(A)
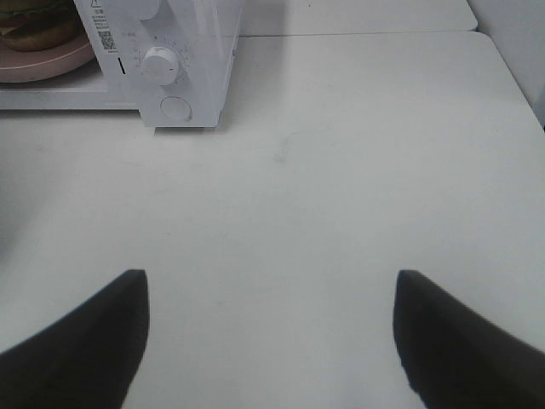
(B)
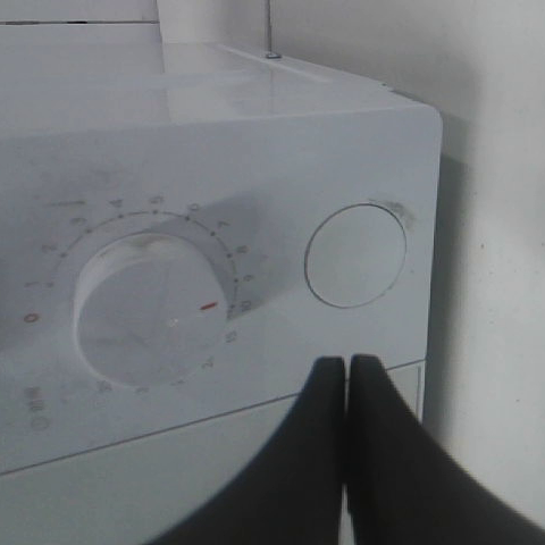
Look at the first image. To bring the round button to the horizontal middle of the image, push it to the right.
